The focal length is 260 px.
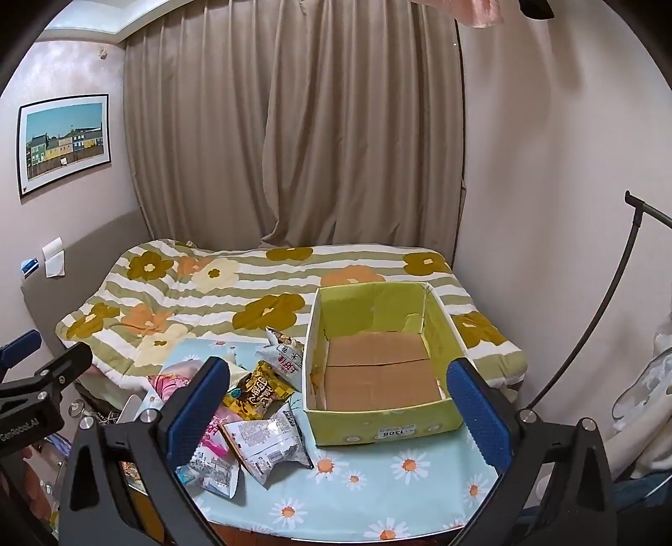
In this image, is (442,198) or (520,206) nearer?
(520,206)

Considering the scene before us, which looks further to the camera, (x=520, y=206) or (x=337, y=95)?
(x=337, y=95)

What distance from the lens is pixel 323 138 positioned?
1.258m

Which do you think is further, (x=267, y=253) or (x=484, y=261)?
(x=267, y=253)

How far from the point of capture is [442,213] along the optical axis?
141.1cm

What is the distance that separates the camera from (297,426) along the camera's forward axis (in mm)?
400

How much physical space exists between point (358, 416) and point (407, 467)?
148mm

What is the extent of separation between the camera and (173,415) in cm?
6.9

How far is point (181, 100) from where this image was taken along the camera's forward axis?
42.96 inches

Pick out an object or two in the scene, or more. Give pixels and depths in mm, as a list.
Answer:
- yellow-green cardboard box (380, 428): 319 mm
- daisy-print counter (378, 474): 319 mm

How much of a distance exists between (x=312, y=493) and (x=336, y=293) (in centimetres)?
39.9

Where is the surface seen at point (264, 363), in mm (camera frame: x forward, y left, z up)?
(474, 142, -147)

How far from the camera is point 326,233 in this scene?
64.21 inches

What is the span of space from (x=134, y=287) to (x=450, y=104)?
6.442ft

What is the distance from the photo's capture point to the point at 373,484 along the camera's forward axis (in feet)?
1.003

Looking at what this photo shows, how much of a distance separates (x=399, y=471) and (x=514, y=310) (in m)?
0.856

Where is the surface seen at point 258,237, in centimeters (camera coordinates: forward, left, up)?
(162.5, 51.6, 33.2)

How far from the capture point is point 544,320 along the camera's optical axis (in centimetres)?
67.4
